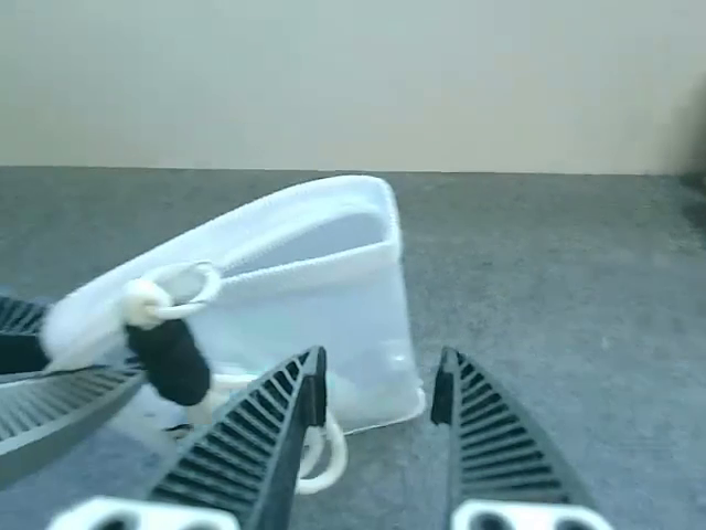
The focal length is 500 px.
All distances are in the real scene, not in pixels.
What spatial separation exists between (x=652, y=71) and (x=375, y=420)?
1.379 ft

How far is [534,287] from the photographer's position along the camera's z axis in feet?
1.34

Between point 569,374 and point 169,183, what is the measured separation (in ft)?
1.49

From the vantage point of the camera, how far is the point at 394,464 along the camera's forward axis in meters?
0.30

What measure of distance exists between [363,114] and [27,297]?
14.13 inches

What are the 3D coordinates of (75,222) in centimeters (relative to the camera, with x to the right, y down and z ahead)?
(-29.7, -4.4, 51.2)

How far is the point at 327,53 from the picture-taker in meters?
0.49

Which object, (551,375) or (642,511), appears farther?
(551,375)

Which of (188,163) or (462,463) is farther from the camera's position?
(188,163)

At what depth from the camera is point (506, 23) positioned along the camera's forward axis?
18.05 inches

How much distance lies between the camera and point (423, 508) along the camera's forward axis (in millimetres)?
281

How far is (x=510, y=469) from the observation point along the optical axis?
8.3 centimetres

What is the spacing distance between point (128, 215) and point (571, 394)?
44.6 cm

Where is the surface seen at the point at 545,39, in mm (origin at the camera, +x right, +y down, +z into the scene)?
(167, -210, 464)

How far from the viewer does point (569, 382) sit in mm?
339

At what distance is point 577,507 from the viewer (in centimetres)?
7.4

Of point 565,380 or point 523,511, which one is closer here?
point 523,511
